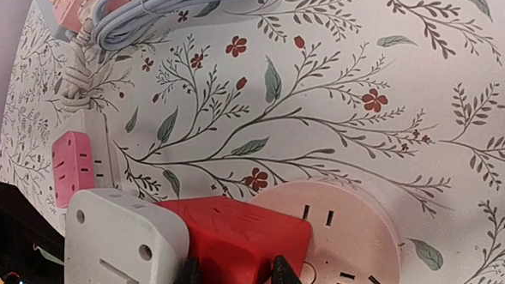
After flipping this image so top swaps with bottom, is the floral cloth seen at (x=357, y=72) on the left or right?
right
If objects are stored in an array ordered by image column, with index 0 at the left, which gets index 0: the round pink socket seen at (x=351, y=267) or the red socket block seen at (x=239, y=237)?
the red socket block
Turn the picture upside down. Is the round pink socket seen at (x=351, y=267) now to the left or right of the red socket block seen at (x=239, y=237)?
left
